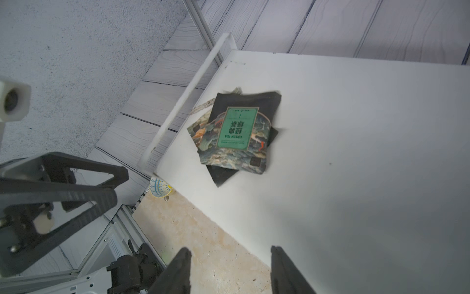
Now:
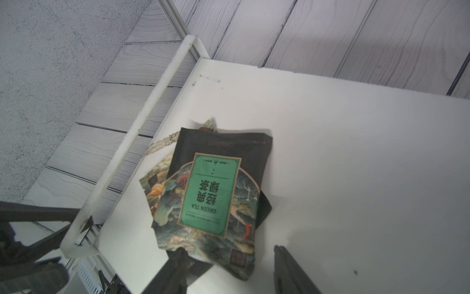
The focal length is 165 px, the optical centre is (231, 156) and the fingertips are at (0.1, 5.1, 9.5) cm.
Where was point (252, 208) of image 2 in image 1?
[265, 133]
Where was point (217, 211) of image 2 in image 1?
[242, 136]
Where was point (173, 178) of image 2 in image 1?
[212, 123]
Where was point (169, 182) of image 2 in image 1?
[209, 126]
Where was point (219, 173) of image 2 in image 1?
[244, 116]
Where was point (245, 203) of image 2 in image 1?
[261, 130]
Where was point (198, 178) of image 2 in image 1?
[229, 120]
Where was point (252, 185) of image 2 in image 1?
[266, 121]
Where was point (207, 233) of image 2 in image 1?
[235, 150]
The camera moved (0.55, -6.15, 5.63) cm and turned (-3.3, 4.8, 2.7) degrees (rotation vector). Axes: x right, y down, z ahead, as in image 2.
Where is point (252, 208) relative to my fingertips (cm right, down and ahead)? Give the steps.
Same point in image 1: (265, 133)
Lens distortion: small, but non-square pixels can throw off triangulation
Depth ≈ 10.4 cm
Right of the camera ≈ 1.3 cm
Down from the camera ≈ 3.1 cm
From the fingertips = (right, down, depth) - fingertips = (1.3, 3.1, 10.4) - (0.1, 5.1, 9.5) = (1.2, -2.0, 0.9) cm
Is that point where the fingertips would close? no
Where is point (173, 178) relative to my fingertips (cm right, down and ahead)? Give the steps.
Same point in image 1: (212, 123)
Lens distortion: small
Without the rotation = (212, 123) rotated by (3.3, -4.8, -2.7) degrees = (196, 114)
Parallax in y = 114 - 178 = -64 px
Pixels from centre = 114 - 156 = -42 px
Depth = (focal length * move down - pixels from centre * move ahead) / parallax = (165 * (-6.15) - (-42) * 5.63) / (-64) = (-1014.75 - (-236.46)) / (-64) = -778.29 / (-64) = 12.2 cm
Right of the camera = (x - centre x) * depth / focal length = (173 - 231) * 12.2 / 165 = -4.3 cm
Down from the camera = (y - centre y) * depth / focal length = (178 - 156) * 12.2 / 165 = 1.6 cm
From the fingertips = (right, down, depth) - fingertips = (-4.3, 1.6, 12.2) - (0.1, 5.1, 9.5) = (-4.4, -3.5, 2.7) cm
Is that point where the fingertips would close? no
